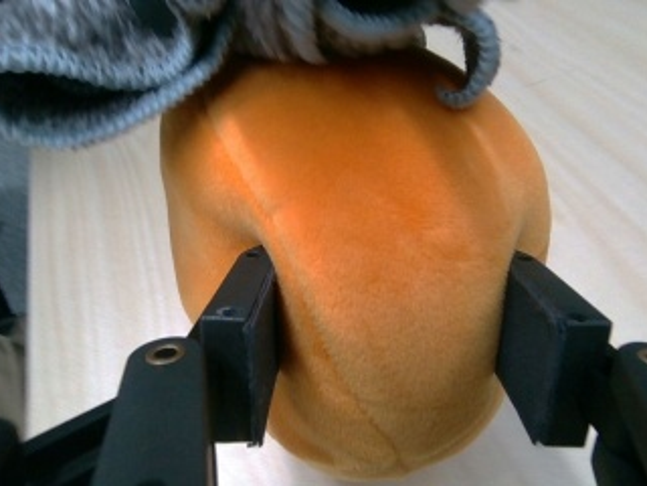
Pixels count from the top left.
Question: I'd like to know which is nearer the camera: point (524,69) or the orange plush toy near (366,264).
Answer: The orange plush toy near (366,264).

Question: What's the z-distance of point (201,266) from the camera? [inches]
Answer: 4.0 inches.

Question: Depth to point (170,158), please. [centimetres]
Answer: 9.7 centimetres.

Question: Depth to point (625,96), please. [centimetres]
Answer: 28.6 centimetres.

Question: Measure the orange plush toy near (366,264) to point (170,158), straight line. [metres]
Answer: 0.051 metres.

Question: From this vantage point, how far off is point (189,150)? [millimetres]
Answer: 92 millimetres.

